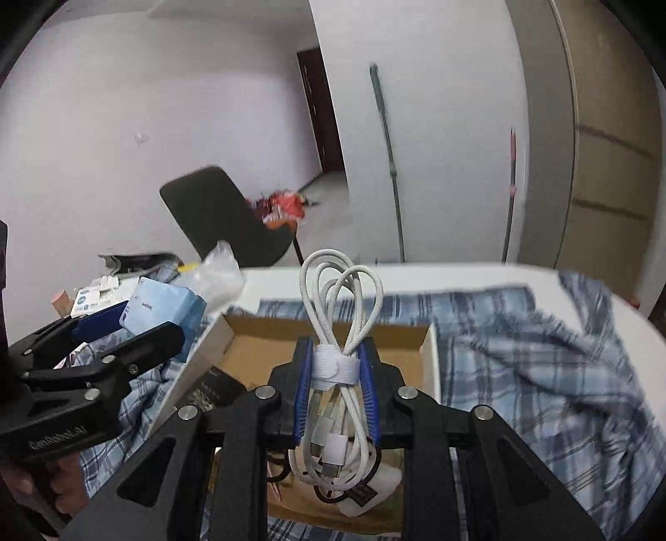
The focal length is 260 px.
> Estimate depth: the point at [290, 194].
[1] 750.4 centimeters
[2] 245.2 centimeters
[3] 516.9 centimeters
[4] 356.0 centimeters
[2]
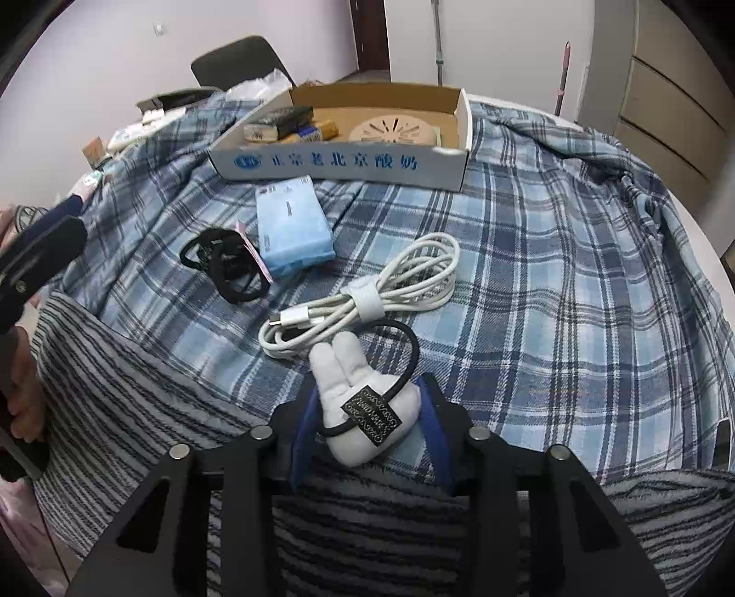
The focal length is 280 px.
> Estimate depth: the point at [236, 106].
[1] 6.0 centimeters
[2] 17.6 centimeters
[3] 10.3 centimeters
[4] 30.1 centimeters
[4]
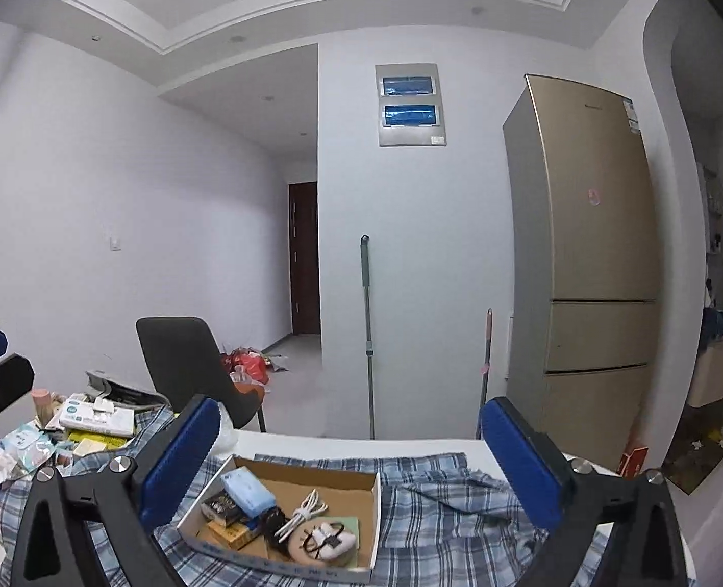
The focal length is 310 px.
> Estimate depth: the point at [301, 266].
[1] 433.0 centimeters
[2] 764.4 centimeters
[1]
